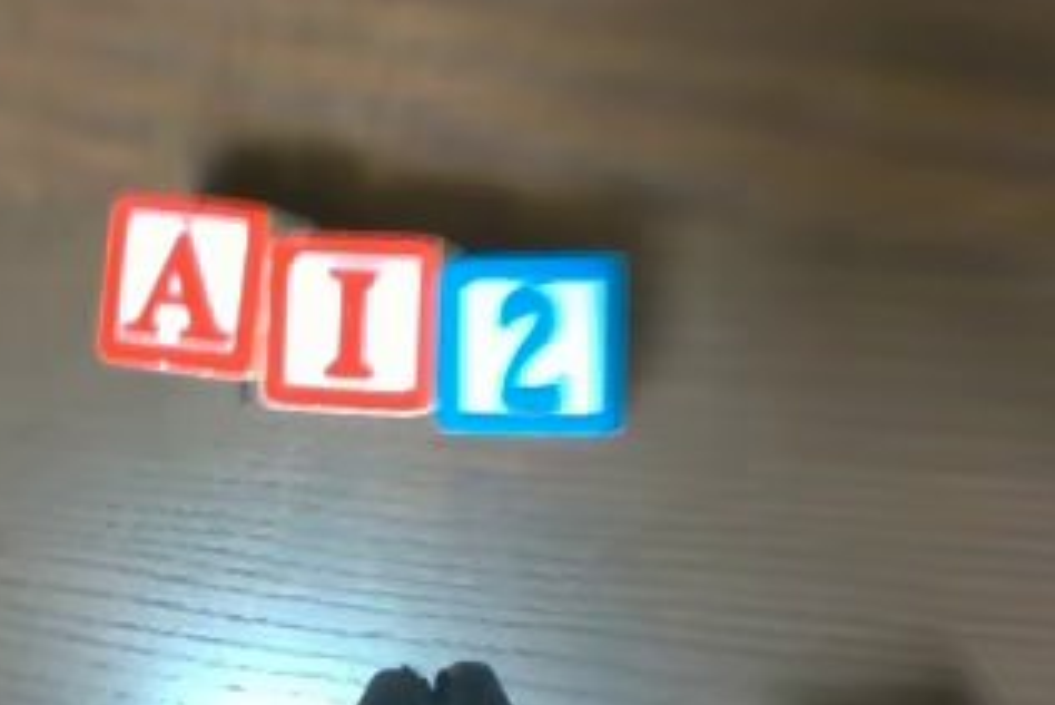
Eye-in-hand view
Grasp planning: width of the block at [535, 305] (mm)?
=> about 30 mm
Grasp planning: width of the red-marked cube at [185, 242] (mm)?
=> about 29 mm
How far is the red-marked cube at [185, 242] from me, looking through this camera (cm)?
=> about 19.3 cm
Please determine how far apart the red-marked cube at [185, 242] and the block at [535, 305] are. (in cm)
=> about 6.4 cm
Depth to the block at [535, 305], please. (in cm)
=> about 18.0 cm
